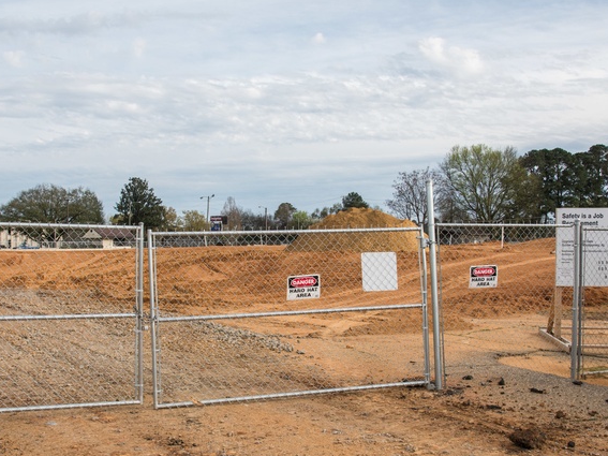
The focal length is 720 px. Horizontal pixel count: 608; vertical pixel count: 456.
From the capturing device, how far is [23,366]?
34.1 ft

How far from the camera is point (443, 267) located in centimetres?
2919

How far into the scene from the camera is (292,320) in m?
18.7

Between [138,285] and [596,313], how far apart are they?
49.0ft

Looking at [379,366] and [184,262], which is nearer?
[379,366]

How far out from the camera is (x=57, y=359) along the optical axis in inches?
431

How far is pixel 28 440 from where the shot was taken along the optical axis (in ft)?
21.6

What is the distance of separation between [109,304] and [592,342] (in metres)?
14.2

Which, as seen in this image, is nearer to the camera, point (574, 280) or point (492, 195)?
point (574, 280)

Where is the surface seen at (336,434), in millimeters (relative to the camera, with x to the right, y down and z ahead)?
(312, 2013, 6950)

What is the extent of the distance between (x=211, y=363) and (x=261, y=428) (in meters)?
3.81

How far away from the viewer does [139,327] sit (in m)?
7.62

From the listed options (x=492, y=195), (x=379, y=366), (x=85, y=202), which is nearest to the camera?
(x=379, y=366)

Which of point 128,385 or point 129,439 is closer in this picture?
point 129,439

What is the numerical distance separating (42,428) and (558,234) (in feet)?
24.6

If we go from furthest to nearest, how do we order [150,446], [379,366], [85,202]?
[85,202]
[379,366]
[150,446]

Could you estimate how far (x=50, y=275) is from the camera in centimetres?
3190

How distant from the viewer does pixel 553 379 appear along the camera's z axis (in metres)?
10.0

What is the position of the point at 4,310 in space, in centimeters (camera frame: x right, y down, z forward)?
(-763, 210, 1786)

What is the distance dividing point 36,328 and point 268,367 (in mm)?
6276

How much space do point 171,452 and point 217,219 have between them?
190 feet

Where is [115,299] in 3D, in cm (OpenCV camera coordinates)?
(-619, 236, 2317)

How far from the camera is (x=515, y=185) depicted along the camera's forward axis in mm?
57146
